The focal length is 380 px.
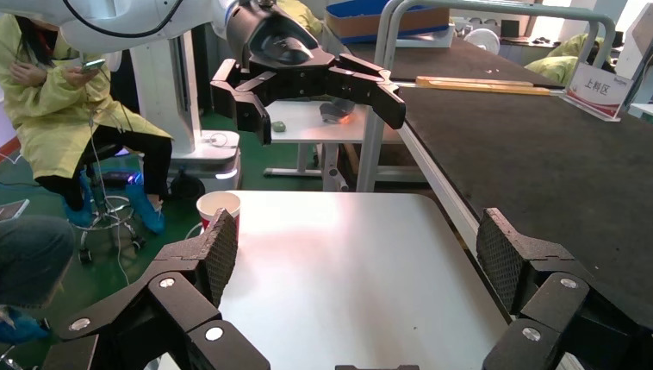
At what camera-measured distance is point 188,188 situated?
2.44 metres

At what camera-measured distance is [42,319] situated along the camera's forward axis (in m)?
1.52

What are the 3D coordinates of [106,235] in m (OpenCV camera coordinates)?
(-1.199, 0.273, 2.040)

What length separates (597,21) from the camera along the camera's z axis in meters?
1.14

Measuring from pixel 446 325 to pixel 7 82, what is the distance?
6.217 feet

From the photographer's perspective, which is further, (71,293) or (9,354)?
(71,293)

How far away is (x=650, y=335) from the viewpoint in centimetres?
8.0

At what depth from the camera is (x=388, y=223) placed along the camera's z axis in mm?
906

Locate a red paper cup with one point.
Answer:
(220, 206)

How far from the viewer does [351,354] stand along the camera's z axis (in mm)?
604

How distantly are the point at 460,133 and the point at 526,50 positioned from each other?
158.22 inches

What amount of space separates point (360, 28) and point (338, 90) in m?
1.53

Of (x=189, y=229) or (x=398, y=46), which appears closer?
(x=398, y=46)

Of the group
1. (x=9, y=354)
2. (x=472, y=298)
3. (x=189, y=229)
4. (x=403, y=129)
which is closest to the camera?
(x=472, y=298)

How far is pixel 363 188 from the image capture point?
1.31 meters

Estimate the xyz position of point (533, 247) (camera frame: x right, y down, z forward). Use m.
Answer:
(0.066, 0.020, 0.117)

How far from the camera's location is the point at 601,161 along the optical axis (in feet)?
2.36

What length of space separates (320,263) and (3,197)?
2508 millimetres
